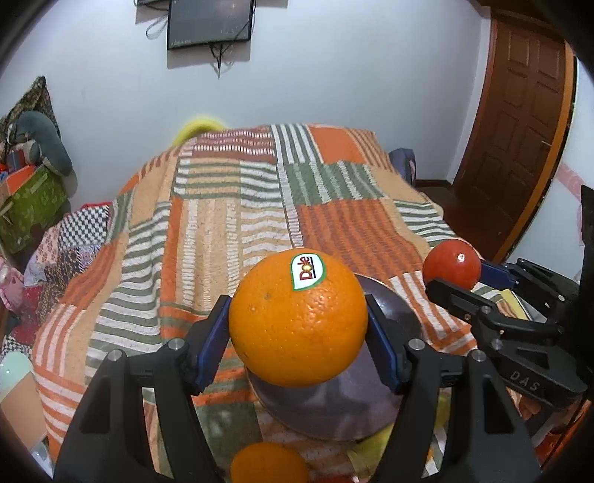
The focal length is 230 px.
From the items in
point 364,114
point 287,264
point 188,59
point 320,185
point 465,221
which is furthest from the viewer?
point 465,221

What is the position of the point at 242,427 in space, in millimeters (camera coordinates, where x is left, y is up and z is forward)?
(51, -174, 154)

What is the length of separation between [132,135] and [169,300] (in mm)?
1162

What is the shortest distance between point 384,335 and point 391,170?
561 millimetres

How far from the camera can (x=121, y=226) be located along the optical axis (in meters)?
0.34

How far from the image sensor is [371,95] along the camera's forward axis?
1.14 metres

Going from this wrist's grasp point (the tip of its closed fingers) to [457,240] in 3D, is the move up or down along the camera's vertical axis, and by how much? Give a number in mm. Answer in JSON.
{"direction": "up", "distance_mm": 35}

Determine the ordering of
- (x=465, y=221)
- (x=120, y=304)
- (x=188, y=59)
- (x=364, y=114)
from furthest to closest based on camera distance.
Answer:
(x=465, y=221)
(x=364, y=114)
(x=188, y=59)
(x=120, y=304)

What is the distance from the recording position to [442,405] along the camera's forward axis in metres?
0.15

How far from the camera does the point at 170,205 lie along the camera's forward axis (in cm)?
31.2

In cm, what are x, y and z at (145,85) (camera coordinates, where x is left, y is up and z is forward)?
(74.9, 76.1, 73.7)

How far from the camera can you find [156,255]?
0.25 meters

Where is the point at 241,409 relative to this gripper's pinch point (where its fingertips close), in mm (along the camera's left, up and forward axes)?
(53, -126, 37)

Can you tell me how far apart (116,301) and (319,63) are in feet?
4.26

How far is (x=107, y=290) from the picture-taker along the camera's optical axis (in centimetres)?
24.0

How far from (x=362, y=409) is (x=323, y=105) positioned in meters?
1.33

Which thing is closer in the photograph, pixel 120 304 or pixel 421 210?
pixel 120 304

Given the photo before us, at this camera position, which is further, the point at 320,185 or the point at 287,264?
the point at 320,185

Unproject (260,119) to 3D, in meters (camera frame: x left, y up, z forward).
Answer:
(0.198, 0.644, 1.090)

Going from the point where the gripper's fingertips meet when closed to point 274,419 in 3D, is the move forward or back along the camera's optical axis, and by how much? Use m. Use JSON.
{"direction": "forward", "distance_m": 0.032}

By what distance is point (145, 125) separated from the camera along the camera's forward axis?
0.88m

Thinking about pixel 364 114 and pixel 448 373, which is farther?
pixel 364 114

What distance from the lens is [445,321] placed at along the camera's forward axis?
23.4 centimetres

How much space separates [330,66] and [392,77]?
435 mm

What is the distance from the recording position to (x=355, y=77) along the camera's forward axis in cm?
104.0

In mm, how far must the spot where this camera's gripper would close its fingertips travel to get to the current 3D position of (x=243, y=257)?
194

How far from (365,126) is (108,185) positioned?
1.65 metres
